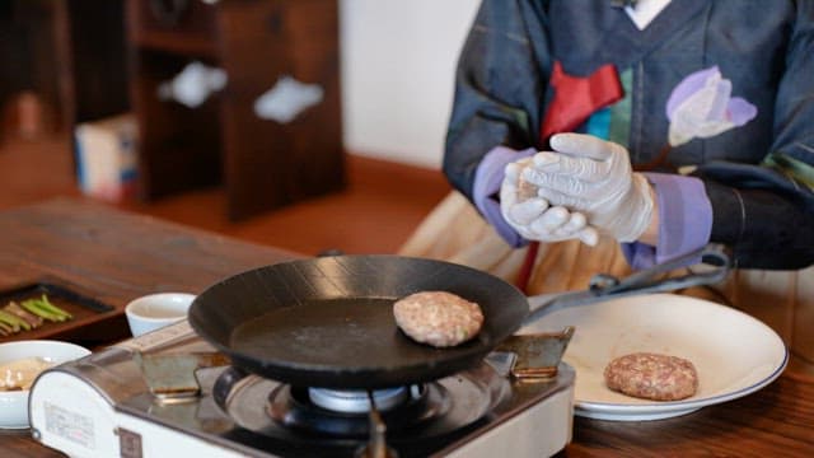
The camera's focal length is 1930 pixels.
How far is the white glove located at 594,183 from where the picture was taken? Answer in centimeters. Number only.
182.7
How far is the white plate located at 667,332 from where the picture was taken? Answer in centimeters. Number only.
185.8
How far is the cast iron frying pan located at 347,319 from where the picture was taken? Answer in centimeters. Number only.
158.3
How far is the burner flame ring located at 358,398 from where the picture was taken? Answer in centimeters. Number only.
150.8
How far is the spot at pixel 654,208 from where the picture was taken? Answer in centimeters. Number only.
196.2
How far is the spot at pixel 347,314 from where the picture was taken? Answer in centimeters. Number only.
159.5
